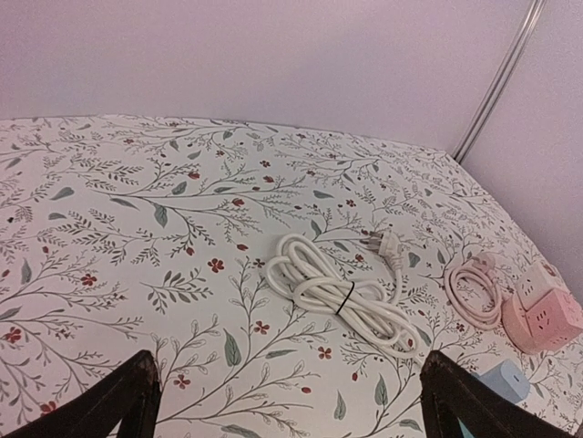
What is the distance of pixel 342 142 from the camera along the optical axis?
61.8cm

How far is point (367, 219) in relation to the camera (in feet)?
1.452

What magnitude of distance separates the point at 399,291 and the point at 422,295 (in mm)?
44

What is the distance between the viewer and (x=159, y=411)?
0.607ft

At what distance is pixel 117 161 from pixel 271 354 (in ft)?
1.041

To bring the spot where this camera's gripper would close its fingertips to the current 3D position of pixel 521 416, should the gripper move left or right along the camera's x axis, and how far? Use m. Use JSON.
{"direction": "right", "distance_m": 0.055}

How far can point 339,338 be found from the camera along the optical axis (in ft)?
0.922

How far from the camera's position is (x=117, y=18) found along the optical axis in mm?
354

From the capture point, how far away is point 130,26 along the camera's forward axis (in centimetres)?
37.1

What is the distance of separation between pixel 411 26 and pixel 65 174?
65.9cm

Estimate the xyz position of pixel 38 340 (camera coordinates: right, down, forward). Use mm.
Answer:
(-205, 104, 183)

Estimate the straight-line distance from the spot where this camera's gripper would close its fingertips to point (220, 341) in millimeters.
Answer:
173

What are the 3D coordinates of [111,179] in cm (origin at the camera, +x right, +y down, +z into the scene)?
(-22.4, -4.4, 34.8)

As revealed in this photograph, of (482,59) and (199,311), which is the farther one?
(482,59)

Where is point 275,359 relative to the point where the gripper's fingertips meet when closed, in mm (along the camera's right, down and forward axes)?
(-11, 72, 155)

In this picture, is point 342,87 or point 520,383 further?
point 342,87

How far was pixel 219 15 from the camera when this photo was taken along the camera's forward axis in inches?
16.19

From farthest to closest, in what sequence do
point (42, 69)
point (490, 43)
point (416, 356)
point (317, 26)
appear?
point (490, 43) → point (317, 26) → point (42, 69) → point (416, 356)

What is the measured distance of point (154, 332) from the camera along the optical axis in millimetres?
231

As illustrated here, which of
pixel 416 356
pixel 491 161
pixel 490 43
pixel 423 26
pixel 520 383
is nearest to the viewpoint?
pixel 520 383

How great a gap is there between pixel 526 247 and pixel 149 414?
2.460 feet

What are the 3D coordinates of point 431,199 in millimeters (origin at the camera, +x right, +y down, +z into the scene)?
(276, -29, 558)

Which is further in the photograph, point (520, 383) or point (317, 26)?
point (317, 26)

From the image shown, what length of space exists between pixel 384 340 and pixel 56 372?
29.2cm

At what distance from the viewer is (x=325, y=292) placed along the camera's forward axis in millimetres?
292

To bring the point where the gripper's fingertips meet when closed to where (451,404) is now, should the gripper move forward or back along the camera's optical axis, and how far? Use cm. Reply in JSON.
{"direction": "back", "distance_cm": 2.2}

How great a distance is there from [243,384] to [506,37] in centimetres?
94.3
